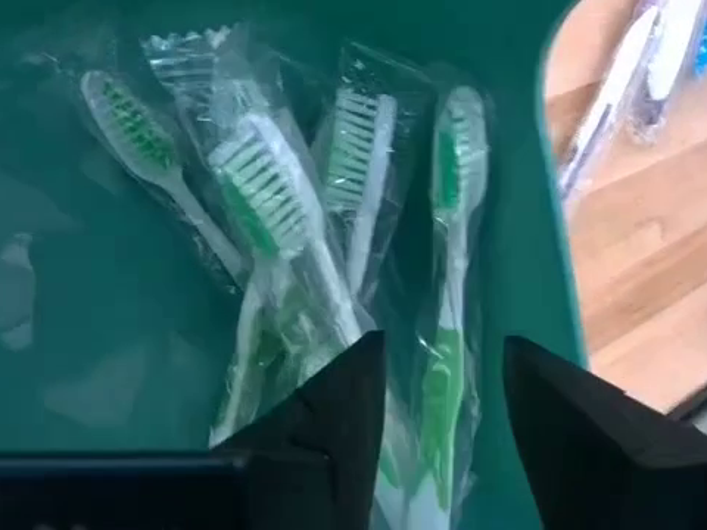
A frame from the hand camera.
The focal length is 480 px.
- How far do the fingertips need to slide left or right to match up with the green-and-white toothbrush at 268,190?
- Approximately 3.8 centimeters to the left.
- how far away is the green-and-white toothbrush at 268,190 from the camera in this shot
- Close to 9.9 centimeters.
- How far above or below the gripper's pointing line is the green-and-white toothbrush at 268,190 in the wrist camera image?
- Looks like 3.7 centimeters up.
